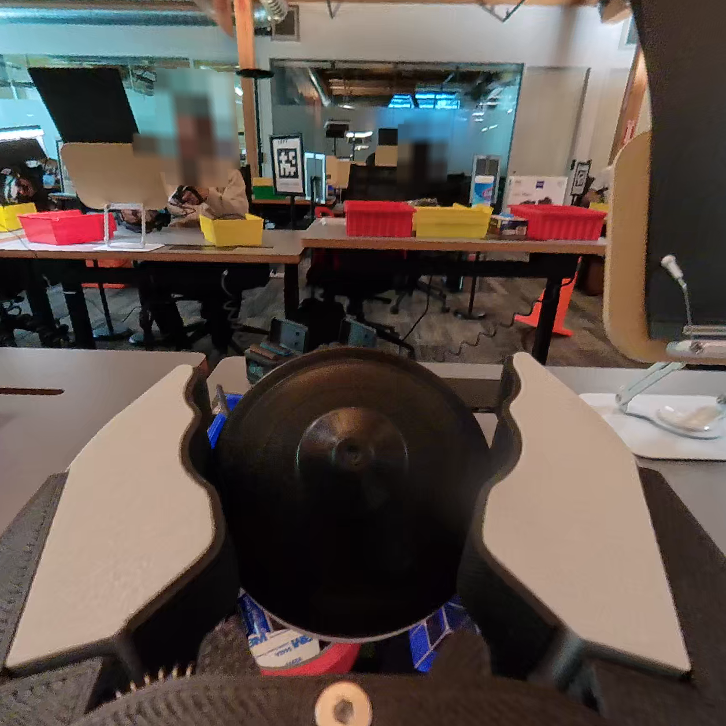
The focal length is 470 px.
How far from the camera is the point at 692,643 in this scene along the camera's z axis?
0.06m

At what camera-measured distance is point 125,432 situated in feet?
0.31

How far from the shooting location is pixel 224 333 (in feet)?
7.42

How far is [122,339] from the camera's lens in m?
2.87

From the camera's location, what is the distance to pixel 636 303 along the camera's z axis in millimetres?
485

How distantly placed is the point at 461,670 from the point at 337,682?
15mm

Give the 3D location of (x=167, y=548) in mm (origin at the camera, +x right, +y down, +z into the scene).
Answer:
(-31, 29, 70)

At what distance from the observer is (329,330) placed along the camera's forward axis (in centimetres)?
225.6

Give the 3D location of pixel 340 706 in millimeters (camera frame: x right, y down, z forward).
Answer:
(-3, 39, 49)

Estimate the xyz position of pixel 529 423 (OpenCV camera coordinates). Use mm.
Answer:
(35, 14, 99)

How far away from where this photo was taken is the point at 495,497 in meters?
0.08

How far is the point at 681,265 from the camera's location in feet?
1.59

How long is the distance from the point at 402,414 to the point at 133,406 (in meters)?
0.06

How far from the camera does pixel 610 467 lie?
0.09m

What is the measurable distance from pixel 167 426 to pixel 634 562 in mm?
89
